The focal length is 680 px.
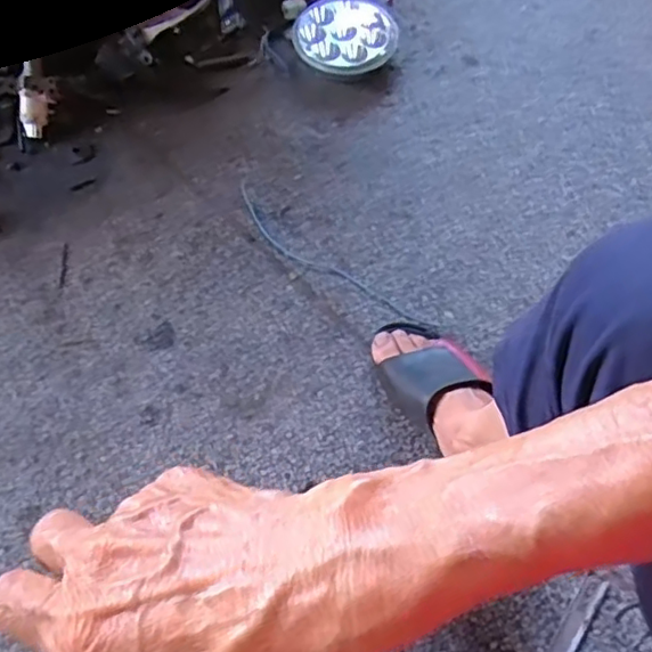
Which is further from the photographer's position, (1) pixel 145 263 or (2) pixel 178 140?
(2) pixel 178 140

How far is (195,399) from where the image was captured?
27.65 inches

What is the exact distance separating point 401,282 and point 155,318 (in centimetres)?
27.4

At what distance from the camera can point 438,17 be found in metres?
0.936

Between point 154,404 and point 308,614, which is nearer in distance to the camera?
point 308,614

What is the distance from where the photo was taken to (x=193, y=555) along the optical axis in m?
0.209

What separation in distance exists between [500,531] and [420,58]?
820mm

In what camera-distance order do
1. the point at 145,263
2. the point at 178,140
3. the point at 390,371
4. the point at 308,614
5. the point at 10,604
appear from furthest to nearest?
the point at 178,140, the point at 145,263, the point at 390,371, the point at 10,604, the point at 308,614

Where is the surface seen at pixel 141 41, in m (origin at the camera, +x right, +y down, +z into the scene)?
(-0.227, -0.351, 0.852)

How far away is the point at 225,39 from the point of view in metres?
0.893

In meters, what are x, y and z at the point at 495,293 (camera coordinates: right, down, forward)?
(0.187, -0.036, 0.750)

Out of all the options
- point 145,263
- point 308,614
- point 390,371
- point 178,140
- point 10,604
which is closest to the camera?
point 308,614

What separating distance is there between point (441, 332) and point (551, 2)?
1.727ft

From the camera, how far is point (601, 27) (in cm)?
90.8

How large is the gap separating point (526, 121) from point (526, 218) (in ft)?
0.468

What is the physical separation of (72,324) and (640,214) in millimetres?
655

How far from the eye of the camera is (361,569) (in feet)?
0.622

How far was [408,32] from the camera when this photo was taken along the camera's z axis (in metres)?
0.920

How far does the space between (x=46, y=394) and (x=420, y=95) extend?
1.878 feet

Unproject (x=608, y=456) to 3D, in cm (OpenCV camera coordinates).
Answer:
(8.1, 3.8, 19.4)

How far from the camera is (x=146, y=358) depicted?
72.3cm

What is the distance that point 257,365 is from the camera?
2.349 ft

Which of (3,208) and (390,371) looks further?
(3,208)
